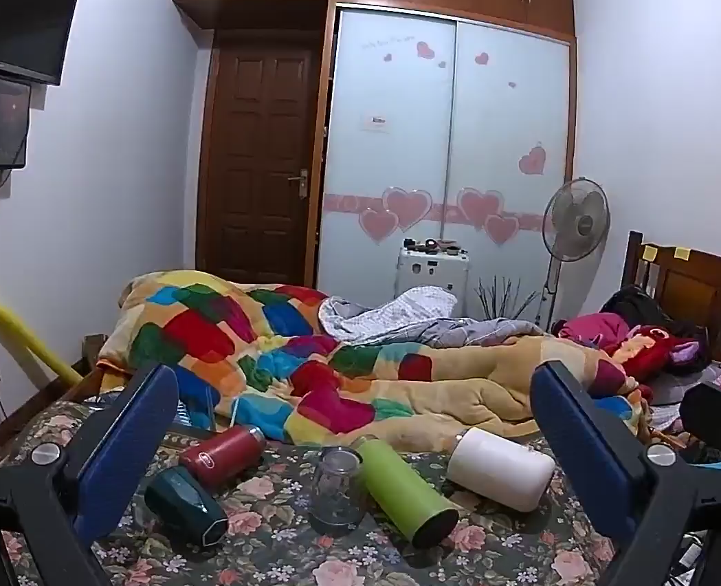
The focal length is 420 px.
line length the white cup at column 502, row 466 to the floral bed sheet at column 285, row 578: 11.7 inches.
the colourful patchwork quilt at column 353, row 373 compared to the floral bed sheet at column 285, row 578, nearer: The floral bed sheet.
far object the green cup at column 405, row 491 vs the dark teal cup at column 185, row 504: The green cup.
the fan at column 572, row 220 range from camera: 74.0 inches.
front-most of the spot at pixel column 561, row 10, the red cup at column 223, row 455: The red cup at column 223, row 455.
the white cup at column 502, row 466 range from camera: 19.4 inches.
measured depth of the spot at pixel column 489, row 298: 98.6 inches.
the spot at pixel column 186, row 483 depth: 16.9 inches.
